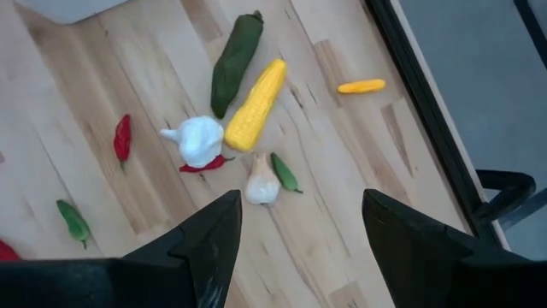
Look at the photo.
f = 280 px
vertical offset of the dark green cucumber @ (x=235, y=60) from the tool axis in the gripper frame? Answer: 0.047 m up.
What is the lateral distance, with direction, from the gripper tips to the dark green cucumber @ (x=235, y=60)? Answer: 0.060 m left.
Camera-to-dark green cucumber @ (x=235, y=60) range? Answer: 0.324 m.
